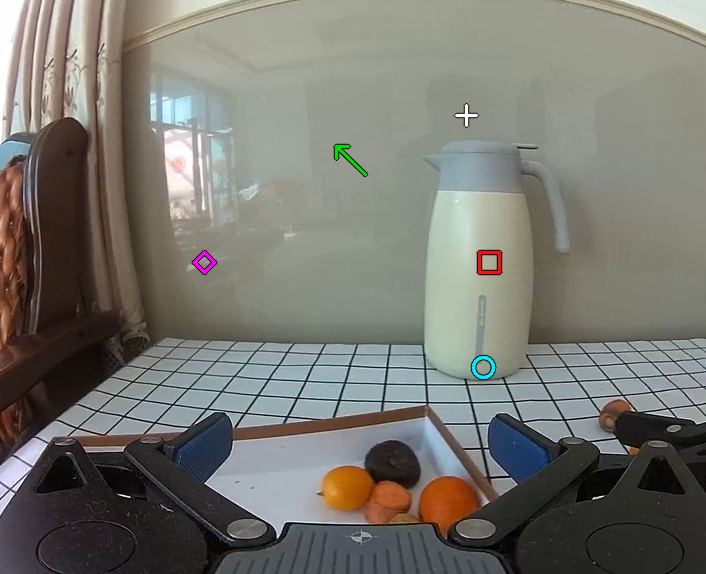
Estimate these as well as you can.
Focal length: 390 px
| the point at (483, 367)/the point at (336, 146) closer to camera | The point at (483, 367). |
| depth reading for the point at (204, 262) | 608 millimetres. |
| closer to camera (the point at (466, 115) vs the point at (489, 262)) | The point at (489, 262). |
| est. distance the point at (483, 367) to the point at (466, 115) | 345 millimetres. |
